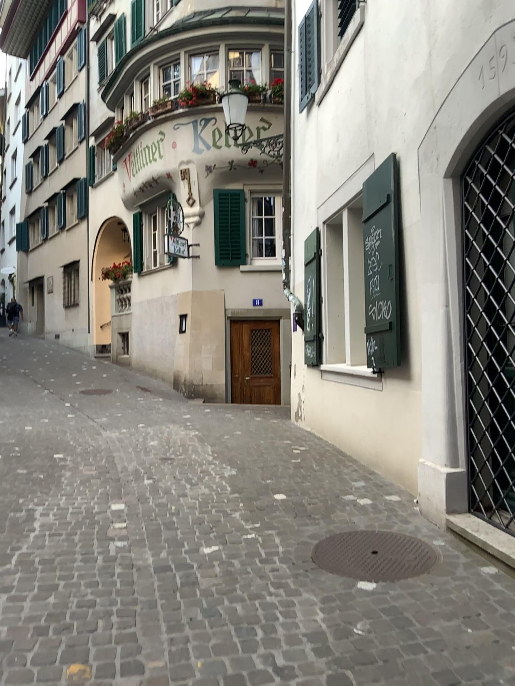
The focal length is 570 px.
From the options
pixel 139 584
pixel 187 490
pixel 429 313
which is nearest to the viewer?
pixel 139 584

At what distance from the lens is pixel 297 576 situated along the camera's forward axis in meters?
3.01

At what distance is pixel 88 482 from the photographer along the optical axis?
470 cm

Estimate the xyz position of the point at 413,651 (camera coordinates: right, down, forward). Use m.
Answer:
(0.63, 1.26, 2.28)

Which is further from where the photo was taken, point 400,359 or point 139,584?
point 400,359

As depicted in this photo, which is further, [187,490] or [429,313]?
[187,490]

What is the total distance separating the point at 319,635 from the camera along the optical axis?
2426 millimetres

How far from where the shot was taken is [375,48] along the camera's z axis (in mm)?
4832

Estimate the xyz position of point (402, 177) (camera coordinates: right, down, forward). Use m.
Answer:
(1.10, -1.19, 4.28)

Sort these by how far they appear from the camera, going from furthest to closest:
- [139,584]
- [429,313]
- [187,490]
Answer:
[187,490] > [429,313] > [139,584]

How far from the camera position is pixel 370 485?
4582mm

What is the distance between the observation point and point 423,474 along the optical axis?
3852 millimetres

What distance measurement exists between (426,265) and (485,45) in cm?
138

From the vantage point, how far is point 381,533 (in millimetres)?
3576

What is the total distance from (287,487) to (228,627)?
2105 millimetres

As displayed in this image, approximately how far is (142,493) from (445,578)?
2.40 m

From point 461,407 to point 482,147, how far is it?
64.3 inches

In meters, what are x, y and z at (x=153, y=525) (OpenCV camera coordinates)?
(-0.68, 1.25, 3.76)

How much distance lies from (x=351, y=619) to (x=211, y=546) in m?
1.09

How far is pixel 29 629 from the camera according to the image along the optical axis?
244 centimetres

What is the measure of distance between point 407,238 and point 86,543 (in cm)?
303

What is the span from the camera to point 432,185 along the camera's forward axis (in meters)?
3.81
